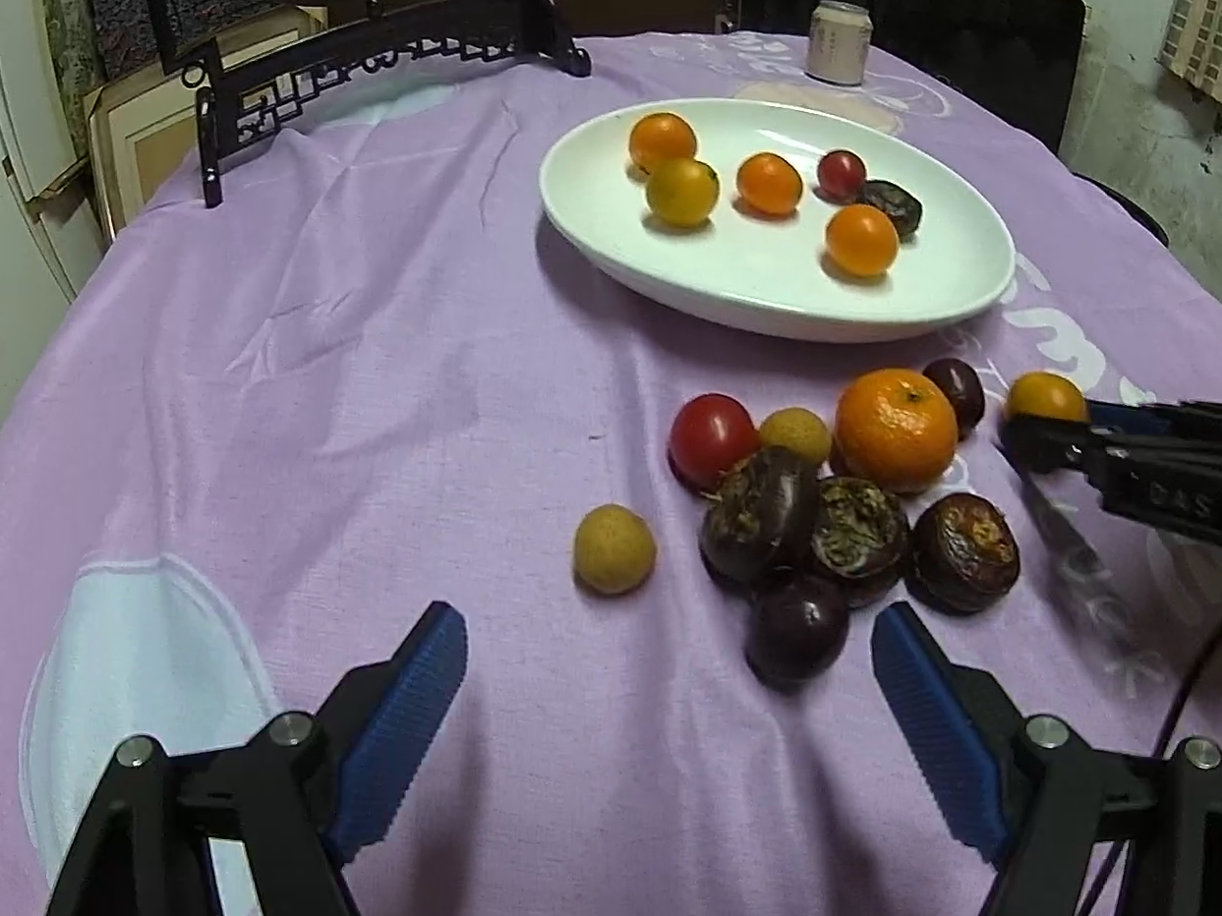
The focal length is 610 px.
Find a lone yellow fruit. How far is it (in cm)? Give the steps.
Position in the image: (612, 548)
Endpoints: (614, 503), (614, 598)
Apparent span = 598 − 503 = 95 px
Actual span ≈ 2.8 cm
Depth = focal length × actual span ÷ apparent span = 610 × 2.8 ÷ 95 = 18.0 cm
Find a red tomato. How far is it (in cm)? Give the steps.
Position in the image: (712, 439)
Endpoints: (673, 474), (743, 405)
Apparent span = √((743 − 673)² + (474 − 405)²) = 98 px
Actual span ≈ 3.2 cm
Depth = focal length × actual span ÷ apparent span = 610 × 3.2 ÷ 98 = 19.9 cm
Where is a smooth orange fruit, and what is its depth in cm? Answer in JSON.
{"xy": [1044, 397], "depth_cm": 20.5}
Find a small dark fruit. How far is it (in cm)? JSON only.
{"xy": [796, 634], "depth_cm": 14.9}
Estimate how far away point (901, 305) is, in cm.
27.1
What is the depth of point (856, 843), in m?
0.127
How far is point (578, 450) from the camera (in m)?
0.211
